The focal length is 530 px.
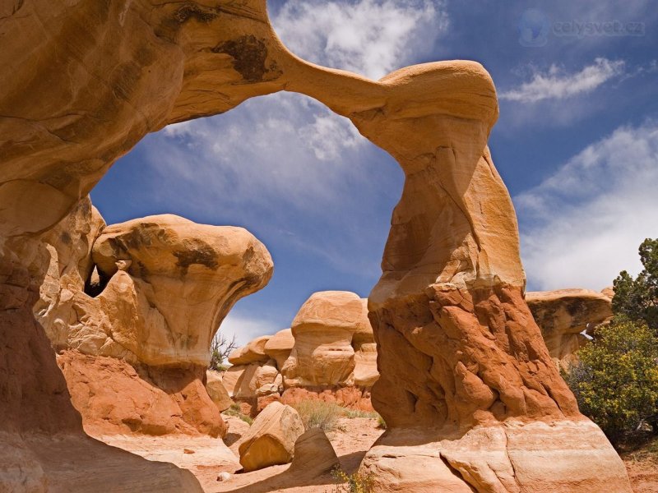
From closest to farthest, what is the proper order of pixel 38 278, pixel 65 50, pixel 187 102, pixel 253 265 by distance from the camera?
pixel 65 50
pixel 38 278
pixel 187 102
pixel 253 265

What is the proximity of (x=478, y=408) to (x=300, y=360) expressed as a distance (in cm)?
1489

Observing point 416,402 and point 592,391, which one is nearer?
point 416,402

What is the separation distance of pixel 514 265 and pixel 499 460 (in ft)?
9.49

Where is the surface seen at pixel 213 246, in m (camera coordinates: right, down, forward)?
(-2.63, 0.01, 12.14)

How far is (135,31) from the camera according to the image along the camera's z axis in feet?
16.2

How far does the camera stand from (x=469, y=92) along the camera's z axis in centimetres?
817

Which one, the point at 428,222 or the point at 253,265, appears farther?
the point at 253,265

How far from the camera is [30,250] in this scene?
214 inches

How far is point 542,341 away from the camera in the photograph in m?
7.80

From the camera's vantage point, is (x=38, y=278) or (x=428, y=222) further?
(x=428, y=222)

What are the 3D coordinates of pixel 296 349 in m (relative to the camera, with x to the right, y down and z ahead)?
(-1.33, 4.21, 21.78)

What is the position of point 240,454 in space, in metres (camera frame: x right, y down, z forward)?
(-1.73, 4.08, 10.43)

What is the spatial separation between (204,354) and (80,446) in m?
7.68

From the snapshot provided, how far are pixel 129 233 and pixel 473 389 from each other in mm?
7909

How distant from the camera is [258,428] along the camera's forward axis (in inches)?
409

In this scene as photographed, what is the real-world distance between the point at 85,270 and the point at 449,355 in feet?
25.9

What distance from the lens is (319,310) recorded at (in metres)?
21.7

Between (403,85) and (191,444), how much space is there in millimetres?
8372

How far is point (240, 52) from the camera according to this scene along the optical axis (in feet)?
21.4

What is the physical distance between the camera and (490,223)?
8.24 meters

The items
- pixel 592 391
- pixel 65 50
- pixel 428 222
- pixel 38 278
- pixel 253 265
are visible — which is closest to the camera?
pixel 65 50

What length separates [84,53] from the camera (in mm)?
4652
